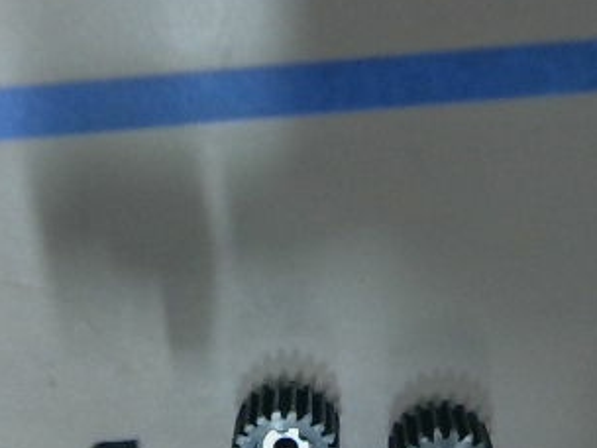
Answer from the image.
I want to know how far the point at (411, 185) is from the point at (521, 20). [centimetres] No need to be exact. The segment joining the point at (411, 185) and the point at (521, 20) has a length of 4 centimetres.
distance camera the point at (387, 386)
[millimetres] Seen from the camera, the point at (387, 386) lies at a depth of 191 millimetres.
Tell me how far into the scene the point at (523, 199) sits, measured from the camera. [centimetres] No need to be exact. The distance between the lens and the point at (523, 199) is 18 centimetres.
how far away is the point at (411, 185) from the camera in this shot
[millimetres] From where the picture was taken, the point at (411, 185) is about 175 millimetres away.
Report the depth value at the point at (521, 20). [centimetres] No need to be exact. The camera sees the point at (521, 20) at a depth of 16 centimetres.
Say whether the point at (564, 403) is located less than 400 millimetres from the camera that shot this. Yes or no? yes
